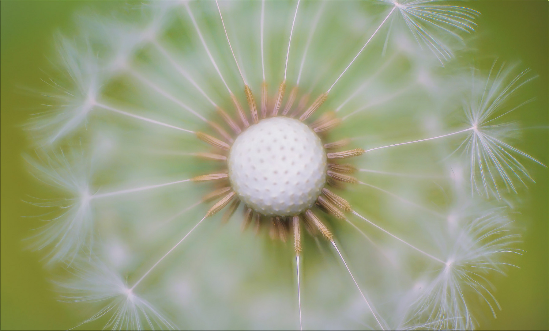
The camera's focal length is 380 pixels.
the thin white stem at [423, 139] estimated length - 1 centimeter
